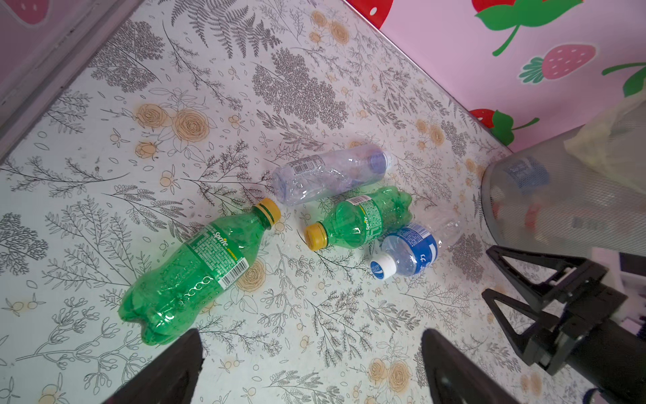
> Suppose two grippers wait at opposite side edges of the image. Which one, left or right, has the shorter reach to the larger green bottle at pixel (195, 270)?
left
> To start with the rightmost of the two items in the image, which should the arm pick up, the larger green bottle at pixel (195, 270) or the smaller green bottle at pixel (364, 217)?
the smaller green bottle
